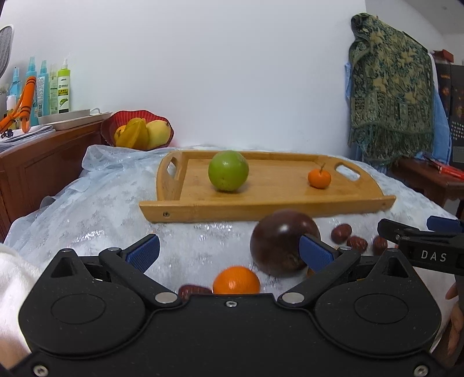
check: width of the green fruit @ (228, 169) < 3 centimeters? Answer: no
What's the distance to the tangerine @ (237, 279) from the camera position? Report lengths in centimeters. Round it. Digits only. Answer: 14
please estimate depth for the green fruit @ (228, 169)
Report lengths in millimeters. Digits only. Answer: 294
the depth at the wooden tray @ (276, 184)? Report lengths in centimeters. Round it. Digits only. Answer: 36
